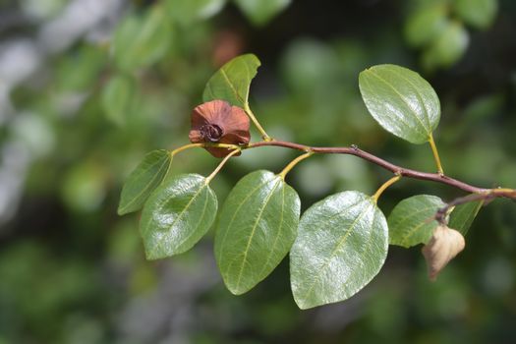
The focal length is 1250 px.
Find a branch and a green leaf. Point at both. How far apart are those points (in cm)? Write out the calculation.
Branch: pixel (392, 167), depth ≈ 37.5 cm
Green leaf: pixel (256, 229), depth ≈ 37.1 cm
Offset in the image plane ≈ 4.5 cm
Depth offset = 37.5 - 37.1 = 0.4 cm
Distance = sqrt(offset in the image plane^2 + depth offset^2) = sqrt(4.5^2 + 0.4^2) = 4.5 cm
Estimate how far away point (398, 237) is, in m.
0.385
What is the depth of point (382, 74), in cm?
38.5
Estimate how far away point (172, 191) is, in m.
0.372
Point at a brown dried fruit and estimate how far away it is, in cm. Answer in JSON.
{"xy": [219, 126], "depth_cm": 37.6}
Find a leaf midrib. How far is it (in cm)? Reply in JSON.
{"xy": [254, 231], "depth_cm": 37.1}
